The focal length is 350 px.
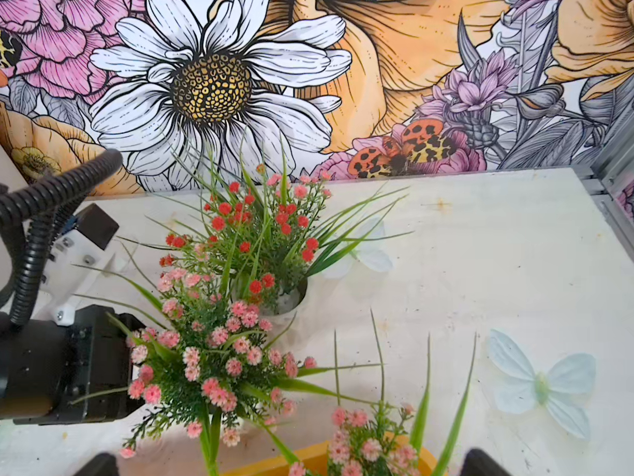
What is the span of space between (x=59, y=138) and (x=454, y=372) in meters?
0.553

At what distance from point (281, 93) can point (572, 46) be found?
1.088ft

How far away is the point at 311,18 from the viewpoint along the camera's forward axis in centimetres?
38.4

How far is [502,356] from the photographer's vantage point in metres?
0.380

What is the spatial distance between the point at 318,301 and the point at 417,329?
4.52 inches

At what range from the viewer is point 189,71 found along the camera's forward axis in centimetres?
40.6

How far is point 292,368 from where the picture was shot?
0.757 ft

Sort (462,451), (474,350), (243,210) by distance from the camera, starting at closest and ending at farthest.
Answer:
(243,210)
(462,451)
(474,350)

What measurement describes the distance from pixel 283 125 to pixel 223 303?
11.72 inches

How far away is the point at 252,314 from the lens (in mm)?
228

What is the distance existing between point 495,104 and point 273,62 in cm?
28.8

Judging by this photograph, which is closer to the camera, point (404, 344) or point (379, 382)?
point (379, 382)

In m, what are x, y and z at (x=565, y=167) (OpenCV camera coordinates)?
(0.373, -0.096, 0.578)

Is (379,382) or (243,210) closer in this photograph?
(243,210)

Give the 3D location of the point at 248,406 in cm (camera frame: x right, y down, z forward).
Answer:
(-4.6, 10.3, 21.6)

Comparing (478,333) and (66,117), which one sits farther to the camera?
(66,117)

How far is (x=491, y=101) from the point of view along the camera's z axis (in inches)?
18.89

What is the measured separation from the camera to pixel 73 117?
1.400ft

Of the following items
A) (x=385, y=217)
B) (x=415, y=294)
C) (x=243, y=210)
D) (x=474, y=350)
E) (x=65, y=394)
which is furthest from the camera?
(x=385, y=217)

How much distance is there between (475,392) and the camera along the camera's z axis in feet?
1.170

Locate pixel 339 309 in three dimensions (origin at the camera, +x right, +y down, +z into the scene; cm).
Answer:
(2.5, 8.0, 40.6)

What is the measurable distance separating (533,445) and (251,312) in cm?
29.8

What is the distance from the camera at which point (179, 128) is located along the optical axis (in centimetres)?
45.4
